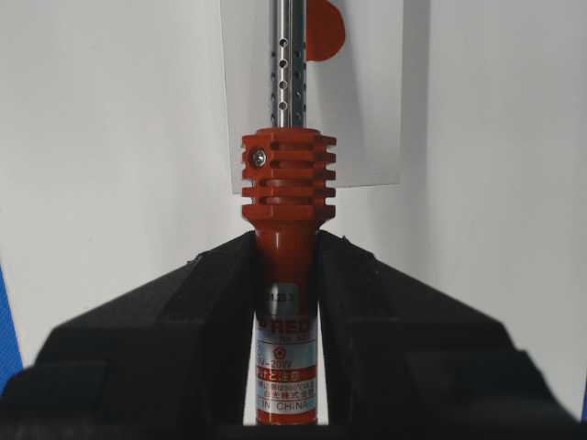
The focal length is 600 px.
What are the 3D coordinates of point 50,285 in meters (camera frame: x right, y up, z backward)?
(-0.087, -0.021, -0.217)

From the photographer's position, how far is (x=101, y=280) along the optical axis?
218 millimetres

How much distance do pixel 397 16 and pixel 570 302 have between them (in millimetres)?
133

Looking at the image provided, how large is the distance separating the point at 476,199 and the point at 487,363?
15.6 cm

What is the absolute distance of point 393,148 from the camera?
7.61 inches

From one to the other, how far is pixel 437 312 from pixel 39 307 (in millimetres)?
174

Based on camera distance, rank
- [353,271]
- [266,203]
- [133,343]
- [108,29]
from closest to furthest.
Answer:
[133,343] → [353,271] → [266,203] → [108,29]

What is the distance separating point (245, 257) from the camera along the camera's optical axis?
13.3cm

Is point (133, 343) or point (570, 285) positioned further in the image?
point (570, 285)

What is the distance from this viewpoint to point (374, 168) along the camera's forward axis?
19.3cm

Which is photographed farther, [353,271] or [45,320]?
[45,320]

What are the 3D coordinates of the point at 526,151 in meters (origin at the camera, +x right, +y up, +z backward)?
(0.087, 0.028, -0.217)

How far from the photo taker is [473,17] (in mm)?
204

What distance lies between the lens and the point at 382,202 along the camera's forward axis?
0.217 m

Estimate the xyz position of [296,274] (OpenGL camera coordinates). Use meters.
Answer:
(0.002, -0.011, -0.149)

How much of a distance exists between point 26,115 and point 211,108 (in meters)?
0.062

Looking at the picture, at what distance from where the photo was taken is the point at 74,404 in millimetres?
66

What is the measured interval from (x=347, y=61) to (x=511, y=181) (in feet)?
0.266

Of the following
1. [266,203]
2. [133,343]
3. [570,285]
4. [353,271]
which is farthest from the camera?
[570,285]

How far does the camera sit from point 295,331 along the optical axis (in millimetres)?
149

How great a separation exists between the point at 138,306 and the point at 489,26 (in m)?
0.168

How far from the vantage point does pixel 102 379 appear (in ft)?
0.227

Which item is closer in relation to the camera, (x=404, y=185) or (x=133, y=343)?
(x=133, y=343)
